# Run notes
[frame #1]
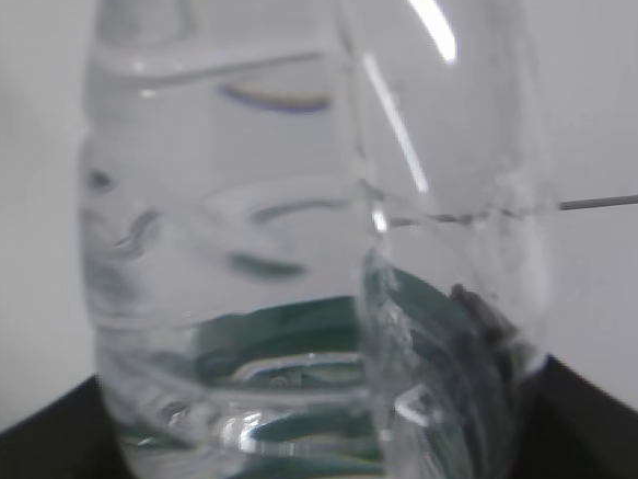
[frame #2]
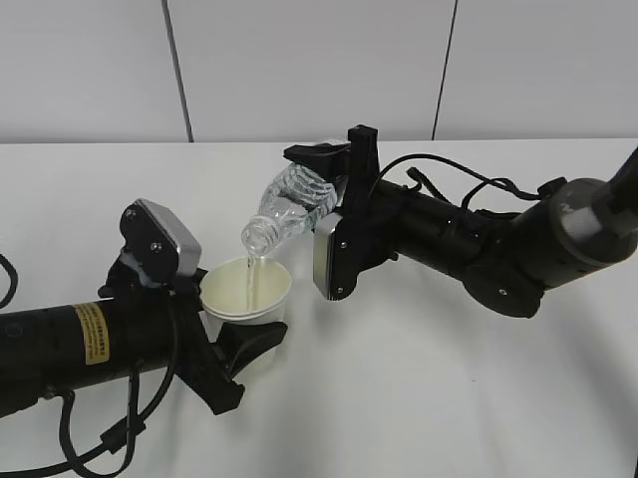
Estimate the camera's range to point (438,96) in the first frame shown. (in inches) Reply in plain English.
12.9 in, roughly.
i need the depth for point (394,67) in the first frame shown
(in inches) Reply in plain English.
It's 13.0 in away.
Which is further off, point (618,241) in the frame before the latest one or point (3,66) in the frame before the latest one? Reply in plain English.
Point (618,241) in the frame before the latest one is further.
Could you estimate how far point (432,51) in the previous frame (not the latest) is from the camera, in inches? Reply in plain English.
About 12.7 in.
